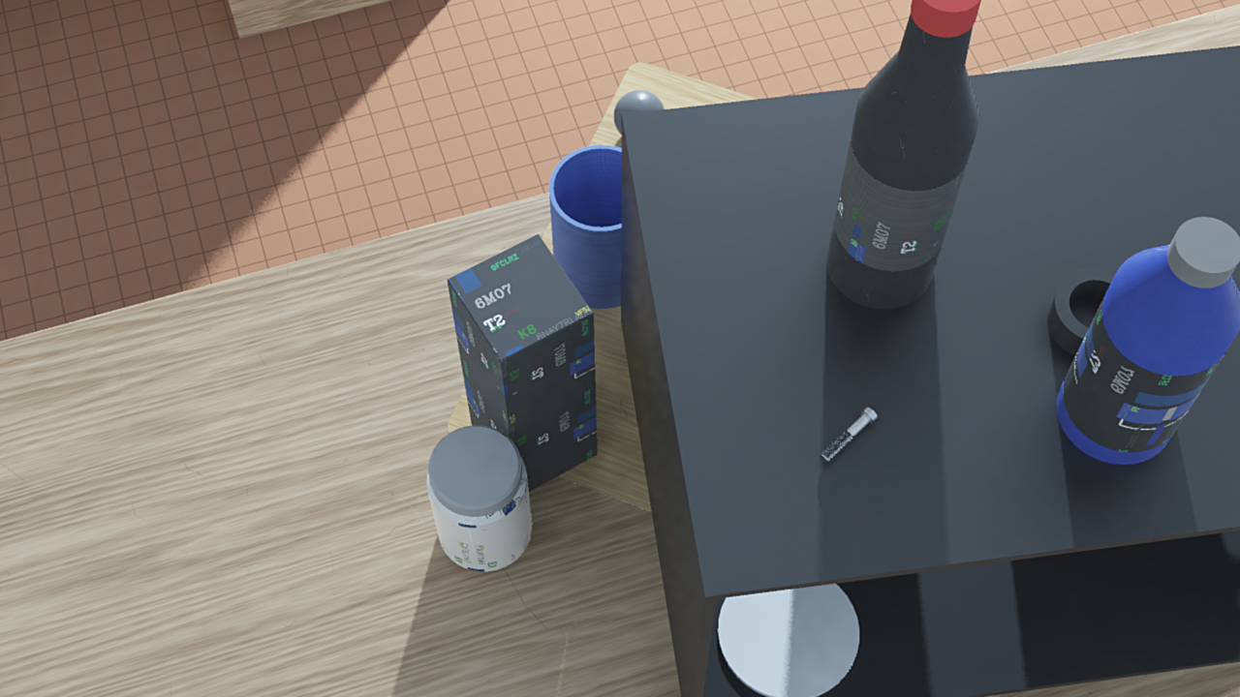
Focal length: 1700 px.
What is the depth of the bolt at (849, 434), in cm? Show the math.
Physical size ≈ 3.9 cm
Endpoints: (823, 461), (873, 411)
Apparent size = sqrt((873 - 823)^2 + (461 - 411)^2) = 71 px
Distance = focal length * physical size / apparent size = 1700 * 3.9 / 71 = 93.4 cm
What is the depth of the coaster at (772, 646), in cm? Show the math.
Physical size ≈ 8.9 cm
Endpoints: (722, 653), (859, 635)
Apparent size = sqrt((859 - 722)^2 + (653 - 635)^2) = 138 px
Distance = focal length * physical size / apparent size = 1700 * 8.9 / 138 = 109.6 cm
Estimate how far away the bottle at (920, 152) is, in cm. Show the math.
Physical size ≈ 5.9 cm
Endpoints: (849, 138), (967, 162)
Apparent size = sqrt((967 - 849)^2 + (162 - 138)^2) = 120 px
Distance = focal length * physical size / apparent size = 1700 * 5.9 / 120 = 83.6 cm
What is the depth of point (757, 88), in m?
2.202
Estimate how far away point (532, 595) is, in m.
1.117
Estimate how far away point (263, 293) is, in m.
1.231
